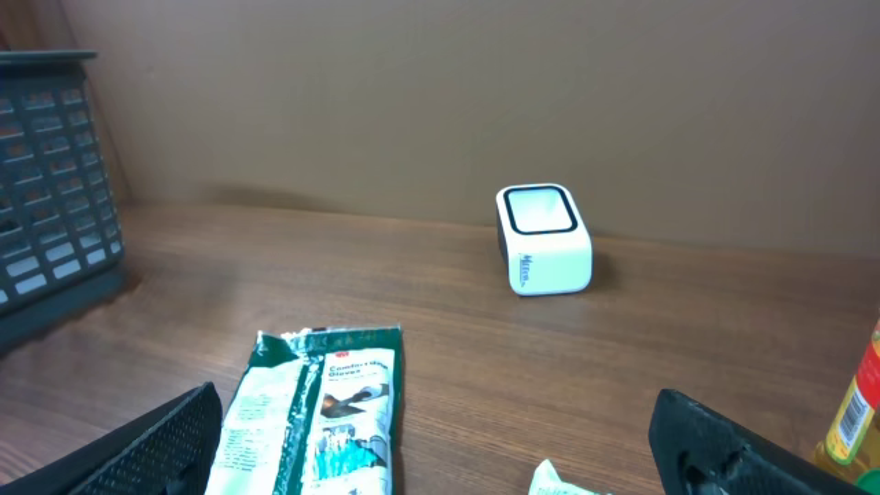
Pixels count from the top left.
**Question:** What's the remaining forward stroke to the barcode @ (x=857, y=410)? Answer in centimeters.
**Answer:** 11.0

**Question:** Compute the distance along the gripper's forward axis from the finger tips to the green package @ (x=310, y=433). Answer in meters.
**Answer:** 0.154

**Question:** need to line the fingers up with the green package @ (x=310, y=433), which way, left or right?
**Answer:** left

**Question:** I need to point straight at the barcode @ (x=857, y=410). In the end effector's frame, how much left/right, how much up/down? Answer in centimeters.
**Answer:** right 22.6; down 10.8

